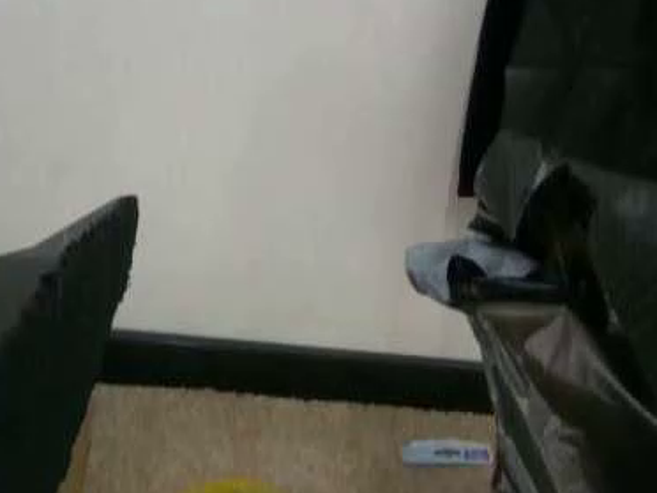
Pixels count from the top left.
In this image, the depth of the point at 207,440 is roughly 58 centimetres.
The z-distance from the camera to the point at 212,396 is 62 centimetres.
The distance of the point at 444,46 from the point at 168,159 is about 27 centimetres.
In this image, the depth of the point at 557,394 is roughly 31 centimetres.
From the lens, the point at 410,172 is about 57 centimetres away.
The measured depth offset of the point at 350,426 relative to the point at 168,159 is 9 centimetres.
